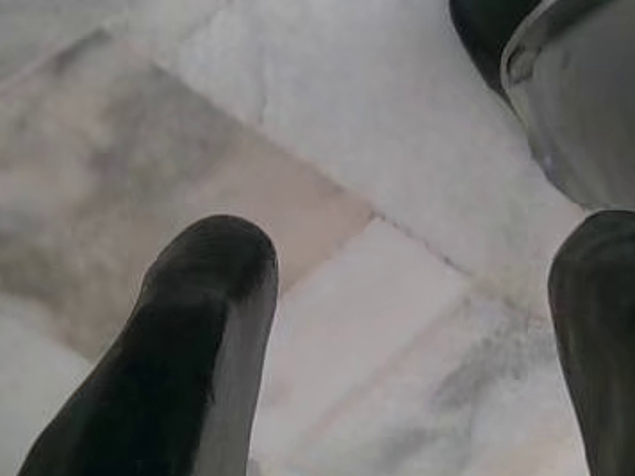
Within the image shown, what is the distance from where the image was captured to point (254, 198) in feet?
2.037

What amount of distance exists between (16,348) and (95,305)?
0.333ft

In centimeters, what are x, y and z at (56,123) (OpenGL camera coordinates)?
(-22.1, 9.7, -62.1)

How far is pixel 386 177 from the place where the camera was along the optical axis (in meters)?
0.603

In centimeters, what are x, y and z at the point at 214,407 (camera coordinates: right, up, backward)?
(-0.9, -1.6, -6.7)

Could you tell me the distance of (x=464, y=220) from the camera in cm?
60.7

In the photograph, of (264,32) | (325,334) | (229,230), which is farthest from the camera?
(325,334)

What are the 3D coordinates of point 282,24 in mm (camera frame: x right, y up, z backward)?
(-26, 171, -571)

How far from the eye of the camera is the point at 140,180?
24.72 inches

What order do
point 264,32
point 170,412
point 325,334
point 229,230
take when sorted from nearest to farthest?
point 170,412 < point 229,230 < point 264,32 < point 325,334

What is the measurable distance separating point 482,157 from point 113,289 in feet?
1.155

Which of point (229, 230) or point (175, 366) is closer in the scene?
point (175, 366)

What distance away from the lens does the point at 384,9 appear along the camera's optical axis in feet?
1.839

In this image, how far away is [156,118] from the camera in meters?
0.608

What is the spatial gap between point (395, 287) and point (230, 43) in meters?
0.250

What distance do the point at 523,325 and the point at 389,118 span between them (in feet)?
0.724

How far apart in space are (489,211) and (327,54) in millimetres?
188

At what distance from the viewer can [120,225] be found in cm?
64.4

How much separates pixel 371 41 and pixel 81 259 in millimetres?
325

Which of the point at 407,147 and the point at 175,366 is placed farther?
the point at 407,147

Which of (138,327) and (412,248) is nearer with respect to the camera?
(138,327)

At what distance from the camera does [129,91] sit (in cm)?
60.3

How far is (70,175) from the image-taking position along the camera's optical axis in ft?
2.081
